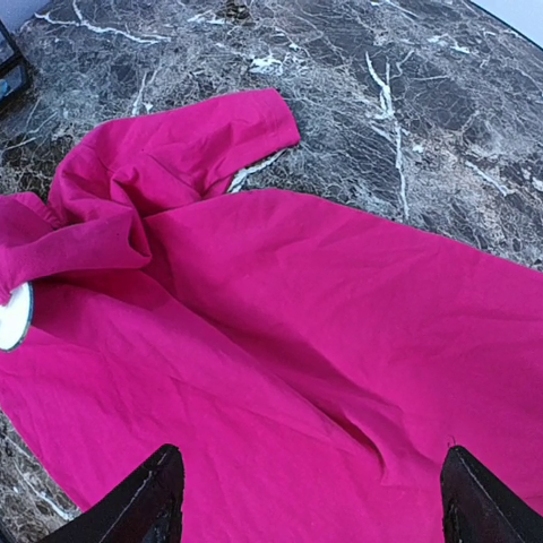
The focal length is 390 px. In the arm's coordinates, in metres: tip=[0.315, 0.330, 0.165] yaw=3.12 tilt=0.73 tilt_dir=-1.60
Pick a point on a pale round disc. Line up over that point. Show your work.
Pale round disc: pixel (9, 321)
Going straight down, the gripper lands at: (313, 425)
Error right in the image: about -0.155 m
Error up in the image: about 0.044 m
Image right, in the arm's axes = (cos(yaw), sin(yaw)) = (cos(3.12), sin(3.12)) = (-1.000, 0.022)
Image up, in the arm's axes = (-sin(yaw), cos(yaw)) = (-0.022, -1.000)
Move = error right * image right + error up * image up = -0.155 * (-1.000, 0.022) + 0.044 * (-0.022, -1.000) = (0.154, -0.047) m
Goal = tip + move = (0.315, 0.330) + (0.154, -0.047) = (0.469, 0.283) m
Distance to move = sqrt(0.154^2 + (-0.047)^2) = 0.161 m
Lined up to begin with (within 0.02 m)? 0.161 >= 0.02, so no
